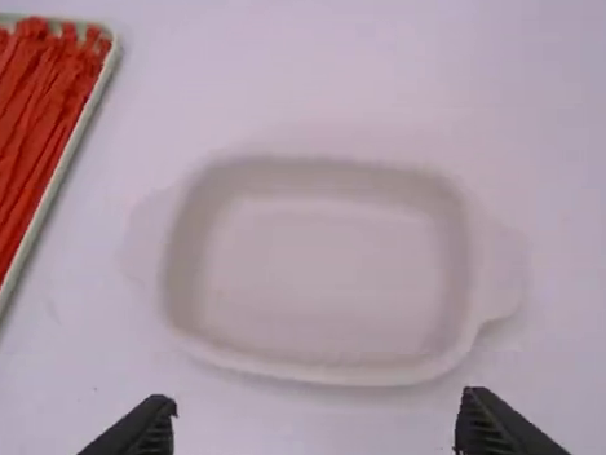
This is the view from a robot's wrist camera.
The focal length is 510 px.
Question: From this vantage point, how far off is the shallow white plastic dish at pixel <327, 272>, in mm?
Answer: Approx. 335 mm.

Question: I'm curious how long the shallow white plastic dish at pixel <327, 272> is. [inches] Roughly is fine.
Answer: Approx. 9 in.

